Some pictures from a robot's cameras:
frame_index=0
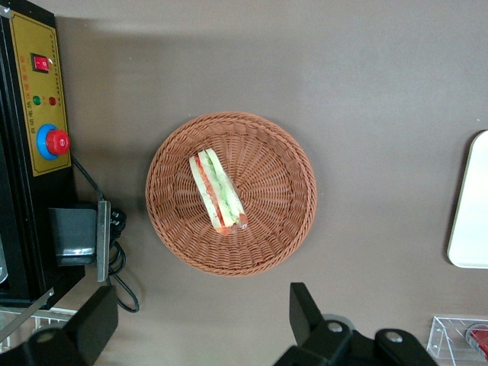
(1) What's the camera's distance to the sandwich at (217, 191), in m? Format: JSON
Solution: {"answer_m": 0.462}
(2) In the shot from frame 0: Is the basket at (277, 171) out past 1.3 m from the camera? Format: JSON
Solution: {"answer": false}
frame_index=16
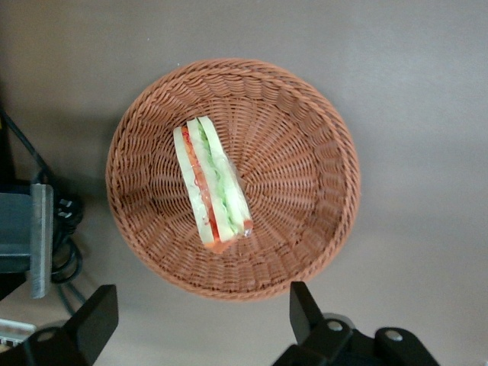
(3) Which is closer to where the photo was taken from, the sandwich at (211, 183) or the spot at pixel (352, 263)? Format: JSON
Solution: {"answer": "sandwich at (211, 183)"}
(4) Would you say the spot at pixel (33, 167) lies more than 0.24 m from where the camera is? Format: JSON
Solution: {"answer": true}
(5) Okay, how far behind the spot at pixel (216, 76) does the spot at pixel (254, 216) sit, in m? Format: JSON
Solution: {"answer_m": 0.081}
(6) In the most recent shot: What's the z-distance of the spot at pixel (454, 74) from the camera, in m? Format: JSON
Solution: {"answer_m": 0.340}
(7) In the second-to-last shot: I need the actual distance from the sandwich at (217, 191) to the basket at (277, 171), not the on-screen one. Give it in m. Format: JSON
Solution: {"answer_m": 0.127}
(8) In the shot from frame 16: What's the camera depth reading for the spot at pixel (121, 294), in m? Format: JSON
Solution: {"answer_m": 0.460}
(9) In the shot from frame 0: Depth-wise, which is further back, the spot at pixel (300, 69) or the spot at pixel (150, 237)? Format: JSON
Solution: {"answer": "spot at pixel (150, 237)"}
